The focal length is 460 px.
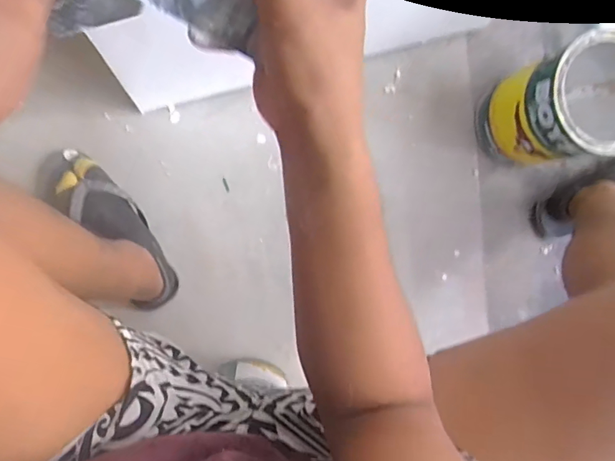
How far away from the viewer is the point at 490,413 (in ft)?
1.335

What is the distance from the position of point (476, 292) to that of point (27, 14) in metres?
0.766

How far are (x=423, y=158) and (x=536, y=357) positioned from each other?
46.6cm

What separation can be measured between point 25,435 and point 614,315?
46.0cm

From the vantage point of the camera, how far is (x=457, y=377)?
450 millimetres

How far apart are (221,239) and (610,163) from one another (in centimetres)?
66.0

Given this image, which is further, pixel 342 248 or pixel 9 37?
pixel 342 248

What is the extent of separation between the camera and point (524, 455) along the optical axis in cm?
36.5

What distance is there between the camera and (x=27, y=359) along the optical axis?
1.164ft

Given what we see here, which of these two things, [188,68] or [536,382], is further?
[188,68]

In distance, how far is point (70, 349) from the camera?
0.374 metres

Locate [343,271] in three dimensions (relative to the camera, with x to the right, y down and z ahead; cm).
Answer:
(2.4, 2.8, 30.8)

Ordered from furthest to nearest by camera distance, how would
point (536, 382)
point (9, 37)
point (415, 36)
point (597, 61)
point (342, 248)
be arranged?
point (415, 36) → point (597, 61) → point (536, 382) → point (342, 248) → point (9, 37)

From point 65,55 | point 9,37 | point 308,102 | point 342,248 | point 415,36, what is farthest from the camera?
point 415,36

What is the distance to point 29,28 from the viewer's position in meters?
0.193

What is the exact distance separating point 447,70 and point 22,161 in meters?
0.685

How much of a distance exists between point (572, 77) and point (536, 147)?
103 millimetres

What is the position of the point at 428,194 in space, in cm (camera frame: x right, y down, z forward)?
(21.1, -6.4, 79.7)

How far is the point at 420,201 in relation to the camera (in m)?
0.798

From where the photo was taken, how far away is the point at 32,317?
367mm

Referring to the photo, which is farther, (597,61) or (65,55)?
(65,55)

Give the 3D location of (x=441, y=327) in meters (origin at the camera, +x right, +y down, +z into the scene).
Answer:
(0.232, 0.169, 0.790)

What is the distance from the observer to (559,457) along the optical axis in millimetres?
346
